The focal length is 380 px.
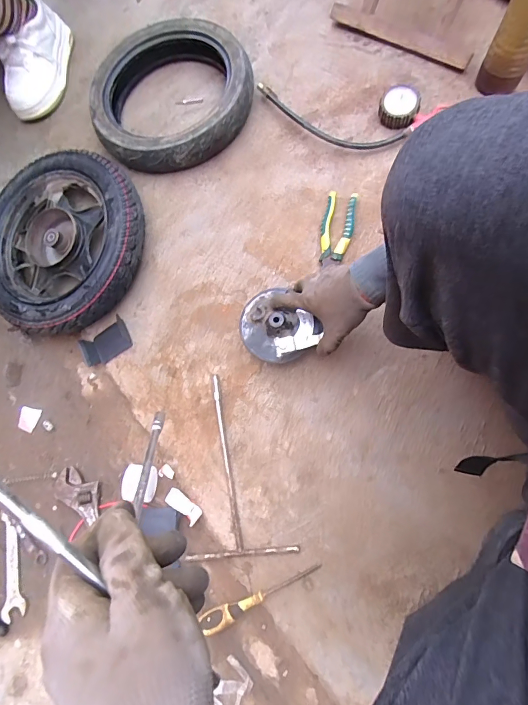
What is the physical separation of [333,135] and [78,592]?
813 mm

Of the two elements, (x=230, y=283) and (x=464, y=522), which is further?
(x=230, y=283)

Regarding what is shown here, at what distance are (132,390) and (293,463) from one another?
0.33m

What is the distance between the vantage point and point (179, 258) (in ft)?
2.41

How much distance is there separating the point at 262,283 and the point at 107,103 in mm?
511

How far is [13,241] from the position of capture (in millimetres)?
773

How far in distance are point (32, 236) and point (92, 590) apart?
0.74 m

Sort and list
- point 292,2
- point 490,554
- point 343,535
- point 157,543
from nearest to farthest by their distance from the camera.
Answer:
point 157,543
point 490,554
point 343,535
point 292,2

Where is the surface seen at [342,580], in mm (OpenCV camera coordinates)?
(116, 339, 568)

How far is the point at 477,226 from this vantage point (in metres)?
0.22

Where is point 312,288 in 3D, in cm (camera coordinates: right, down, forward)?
(7.1, -9.3, 55.8)

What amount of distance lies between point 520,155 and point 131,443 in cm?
67.4

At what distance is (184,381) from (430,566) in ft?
1.57

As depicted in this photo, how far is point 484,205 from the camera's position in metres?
0.21

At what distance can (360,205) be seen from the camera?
0.69 metres

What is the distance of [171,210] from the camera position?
75.5 centimetres

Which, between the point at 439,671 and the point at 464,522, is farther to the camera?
the point at 464,522

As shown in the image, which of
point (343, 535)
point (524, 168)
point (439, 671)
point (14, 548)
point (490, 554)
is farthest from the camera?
point (14, 548)

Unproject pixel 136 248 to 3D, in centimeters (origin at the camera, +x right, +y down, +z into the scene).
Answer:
(-23.0, -18.7, 68.8)

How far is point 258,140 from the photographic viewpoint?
77.8 centimetres

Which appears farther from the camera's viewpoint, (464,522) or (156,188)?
(156,188)

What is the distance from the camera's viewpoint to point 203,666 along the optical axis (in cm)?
18.5

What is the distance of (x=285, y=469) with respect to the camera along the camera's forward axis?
2.032 ft
